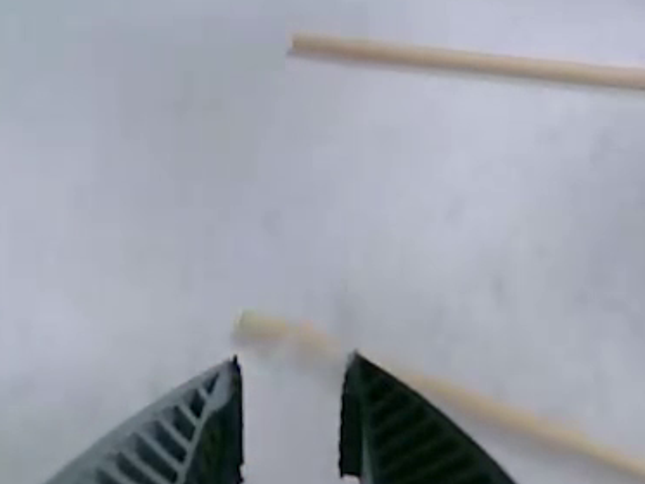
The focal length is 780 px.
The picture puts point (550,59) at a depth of 26.0 cm.
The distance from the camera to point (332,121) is 25.7 cm.
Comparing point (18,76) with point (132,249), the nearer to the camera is point (132,249).
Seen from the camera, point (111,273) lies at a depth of 23.8 cm.
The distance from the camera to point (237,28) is 28.4 cm.
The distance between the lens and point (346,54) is 27.1 cm.
